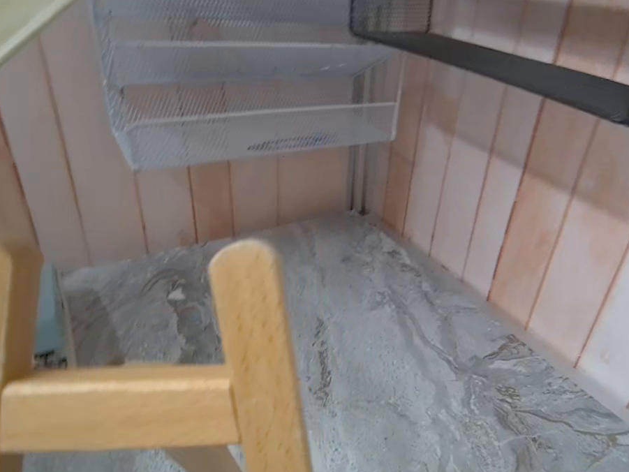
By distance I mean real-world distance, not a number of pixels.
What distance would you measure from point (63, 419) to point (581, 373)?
47.6cm

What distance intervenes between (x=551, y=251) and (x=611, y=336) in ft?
0.355

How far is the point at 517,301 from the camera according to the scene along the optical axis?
557 millimetres

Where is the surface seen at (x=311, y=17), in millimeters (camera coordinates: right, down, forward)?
(2, -236, 582)

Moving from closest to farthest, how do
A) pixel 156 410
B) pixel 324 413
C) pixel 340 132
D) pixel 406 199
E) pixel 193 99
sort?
1. pixel 156 410
2. pixel 324 413
3. pixel 193 99
4. pixel 340 132
5. pixel 406 199

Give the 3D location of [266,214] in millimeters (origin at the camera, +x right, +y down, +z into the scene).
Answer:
(-66, -27, 719)

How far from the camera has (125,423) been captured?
140 mm

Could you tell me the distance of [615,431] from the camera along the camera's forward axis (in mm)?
383

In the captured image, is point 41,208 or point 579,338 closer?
point 579,338

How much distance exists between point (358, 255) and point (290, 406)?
521 millimetres

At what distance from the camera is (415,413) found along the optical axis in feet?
1.338

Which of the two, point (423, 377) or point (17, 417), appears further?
point (423, 377)

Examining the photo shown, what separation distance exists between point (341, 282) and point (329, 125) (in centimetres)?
18.7

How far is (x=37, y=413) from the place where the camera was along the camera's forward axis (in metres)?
0.140

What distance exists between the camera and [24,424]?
14.0 centimetres

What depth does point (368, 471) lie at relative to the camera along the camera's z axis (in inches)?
14.11

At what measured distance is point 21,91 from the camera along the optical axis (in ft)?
1.832

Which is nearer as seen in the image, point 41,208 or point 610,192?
point 610,192

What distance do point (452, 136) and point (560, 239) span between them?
205mm

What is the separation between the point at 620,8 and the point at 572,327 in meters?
0.299

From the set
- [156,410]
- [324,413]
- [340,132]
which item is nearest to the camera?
[156,410]

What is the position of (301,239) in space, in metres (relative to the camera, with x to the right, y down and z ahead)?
(-0.014, 0.007, 0.691)

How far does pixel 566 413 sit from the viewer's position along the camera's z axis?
40.1cm
